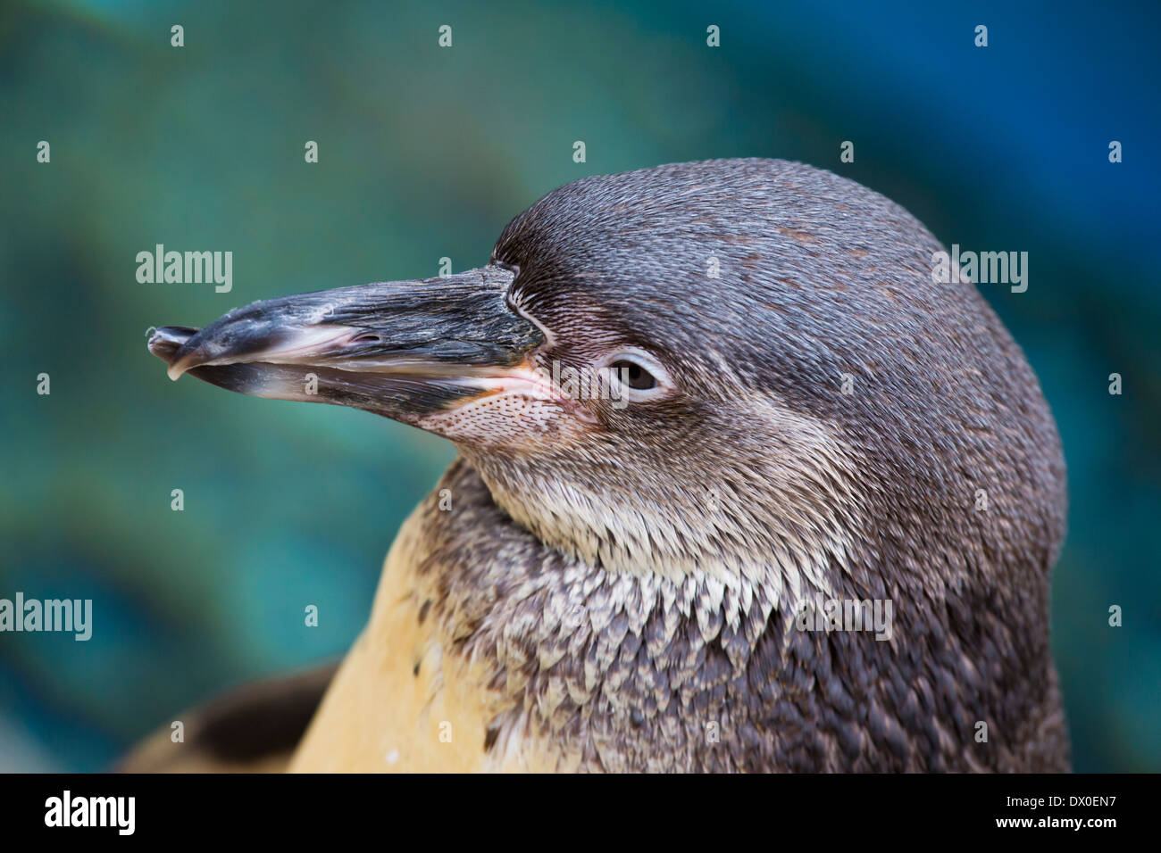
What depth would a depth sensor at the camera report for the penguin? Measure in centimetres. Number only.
24.6
